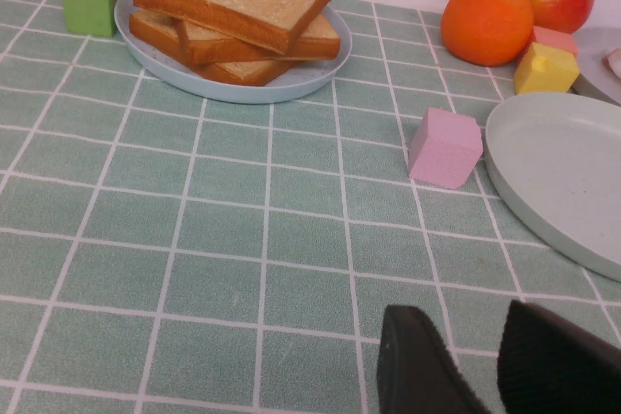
How much is the width of the pink cube located at (445, 149)? Report lengths in centimetres.
=> 4.3 cm
Estimate the distance that separates the pale blue plate located at (249, 95) and the toast slices located at (237, 34). Report lengths in centimetres.
=> 4.1 cm
